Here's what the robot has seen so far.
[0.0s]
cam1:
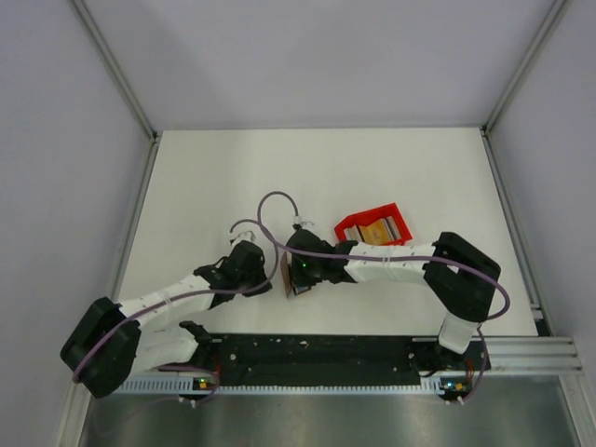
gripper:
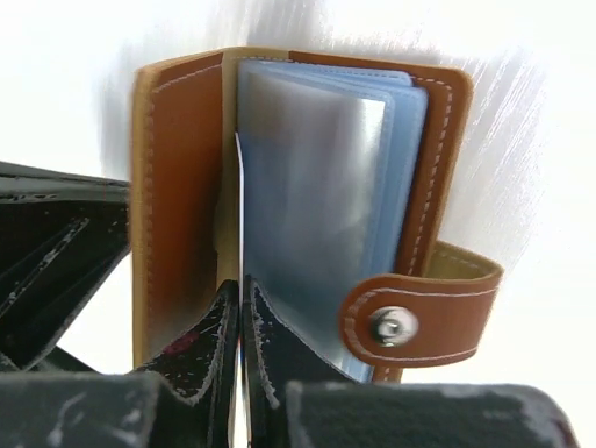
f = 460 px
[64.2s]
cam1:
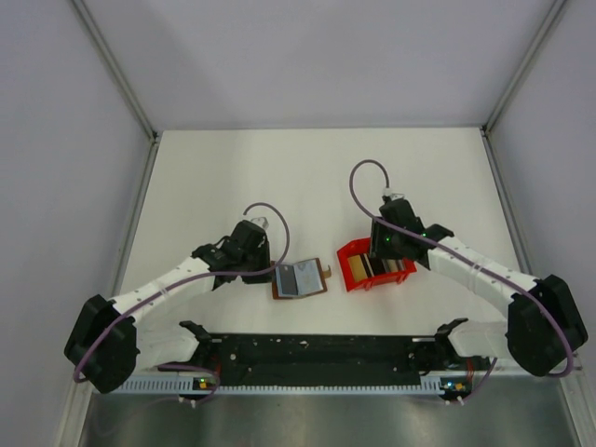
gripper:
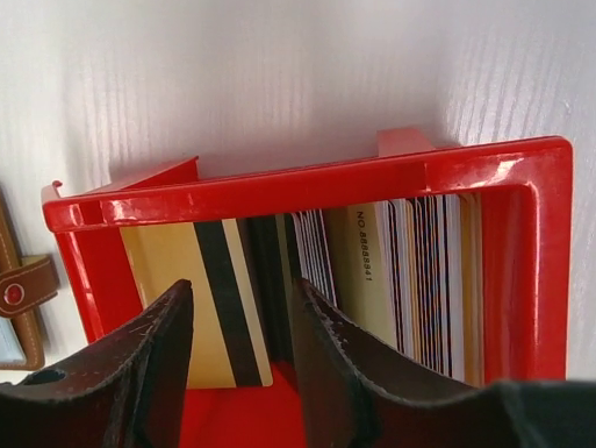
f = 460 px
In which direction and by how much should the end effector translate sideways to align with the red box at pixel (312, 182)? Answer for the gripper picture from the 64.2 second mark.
0.019 m to the right
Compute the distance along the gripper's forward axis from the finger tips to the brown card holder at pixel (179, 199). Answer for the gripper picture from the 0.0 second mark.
0.006 m
